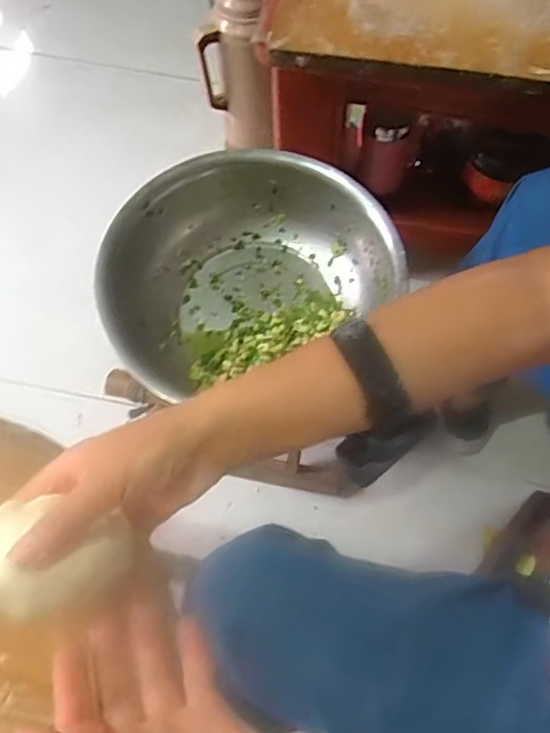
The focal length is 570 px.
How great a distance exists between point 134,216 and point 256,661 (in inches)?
19.33

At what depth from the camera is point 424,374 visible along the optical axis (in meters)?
0.344

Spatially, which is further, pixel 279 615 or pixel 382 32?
pixel 382 32

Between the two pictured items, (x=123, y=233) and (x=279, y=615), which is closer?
(x=279, y=615)

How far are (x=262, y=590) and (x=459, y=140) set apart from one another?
72.8 centimetres

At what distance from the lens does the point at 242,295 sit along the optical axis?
723 millimetres

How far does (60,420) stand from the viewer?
95.9cm

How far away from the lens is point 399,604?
416mm

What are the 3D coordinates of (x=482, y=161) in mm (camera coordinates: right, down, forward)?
(314, -311, 830)

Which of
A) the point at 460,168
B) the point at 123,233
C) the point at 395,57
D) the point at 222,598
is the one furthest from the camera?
the point at 460,168

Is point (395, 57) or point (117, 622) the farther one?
point (395, 57)

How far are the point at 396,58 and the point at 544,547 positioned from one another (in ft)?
2.195

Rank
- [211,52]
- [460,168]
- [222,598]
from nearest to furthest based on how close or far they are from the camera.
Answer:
[222,598]
[460,168]
[211,52]

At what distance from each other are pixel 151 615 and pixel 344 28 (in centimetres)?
58.8

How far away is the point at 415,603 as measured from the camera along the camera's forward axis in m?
0.417

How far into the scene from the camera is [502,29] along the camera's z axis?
58.8 centimetres

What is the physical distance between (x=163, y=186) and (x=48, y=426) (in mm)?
476

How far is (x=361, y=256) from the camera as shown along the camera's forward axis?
69.8cm

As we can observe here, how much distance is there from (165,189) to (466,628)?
55.4 centimetres

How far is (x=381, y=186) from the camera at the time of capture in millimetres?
982

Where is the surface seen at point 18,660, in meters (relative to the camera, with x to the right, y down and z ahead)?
(-0.169, 0.195, 0.398)

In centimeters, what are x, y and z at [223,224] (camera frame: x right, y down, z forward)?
(-6.5, -18.6, 74.2)

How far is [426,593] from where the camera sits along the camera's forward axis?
16.68 inches
